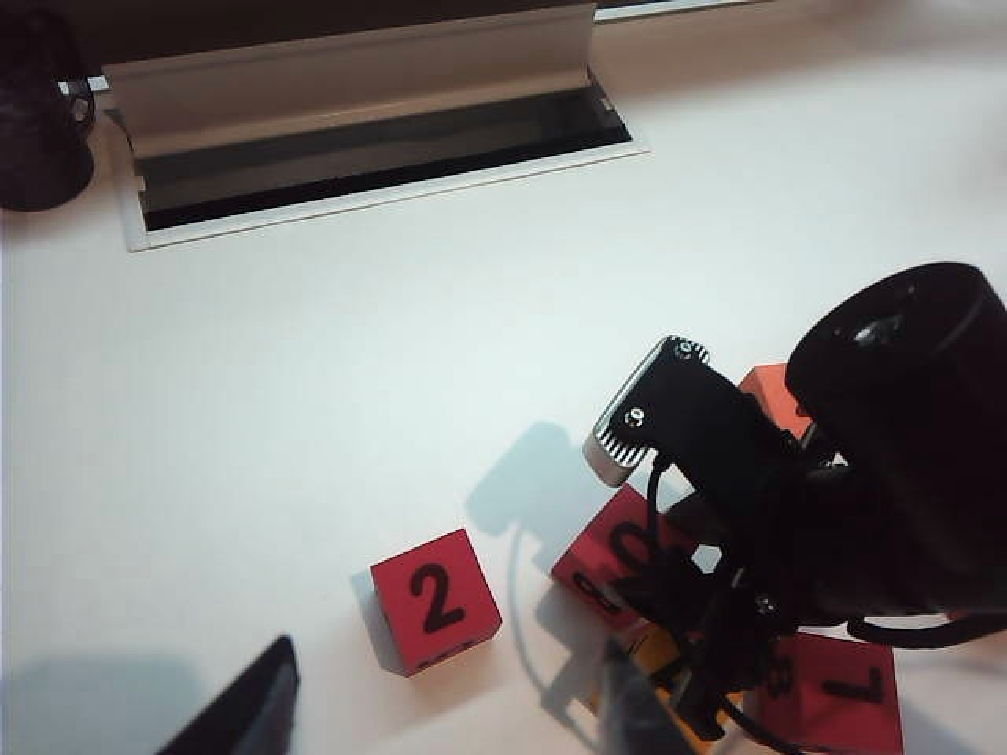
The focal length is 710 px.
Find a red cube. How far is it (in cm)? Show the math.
Location: (435, 596)
Edge pixels: (412, 549), (456, 653)
Apparent span = √((456 − 412)² + (653 − 549)²) = 113 px
Physical span ≈ 5.4 cm
Depth = focal length × physical span ÷ apparent span = 710 × 5.4 ÷ 113 = 33.9 cm
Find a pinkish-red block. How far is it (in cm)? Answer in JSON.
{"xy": [592, 565], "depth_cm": 36.9}
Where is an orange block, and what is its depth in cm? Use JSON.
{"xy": [763, 381], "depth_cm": 43.4}
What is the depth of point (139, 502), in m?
0.401
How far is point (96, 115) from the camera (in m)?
0.530
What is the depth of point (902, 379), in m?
0.198
